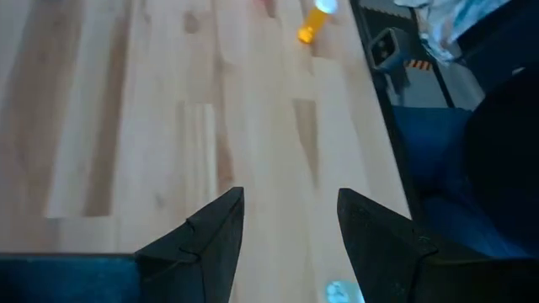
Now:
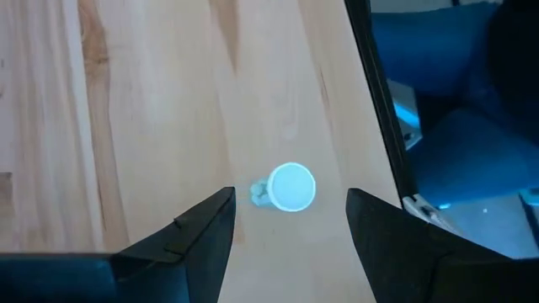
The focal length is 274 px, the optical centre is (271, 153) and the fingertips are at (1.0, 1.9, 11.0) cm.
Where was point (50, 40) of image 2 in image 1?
[196, 162]
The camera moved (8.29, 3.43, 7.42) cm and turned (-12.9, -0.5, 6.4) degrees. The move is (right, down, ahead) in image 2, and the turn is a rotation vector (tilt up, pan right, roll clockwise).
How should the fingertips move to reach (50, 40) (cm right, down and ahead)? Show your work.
Same point in image 1: (196, 162)
Lens distortion: small
Corrected for the turn = (196, 162) rotated by (12.9, 0.5, -6.4) degrees = (195, 108)
Parallax in x = 195 - 50 = 145 px
Pixels from centre = 195 - 271 = -76 px
Depth = (focal length * move right - pixels from centre * move ahead) / parallax = (274 * 8.29 - (-76) * 7.42) / 145 = (2271.46 - (-563.92)) / 145 = 2835.38 / 145 = 19.6 cm
Right of the camera ≈ -16.1 cm
Down from the camera ≈ -8.2 cm
Offset = (right, down, depth) - fingertips = (-16.1, -8.2, 19.6) - (1.0, 1.9, 11.0) = (-17.1, -10.1, 8.6) cm
Between the fingers? no
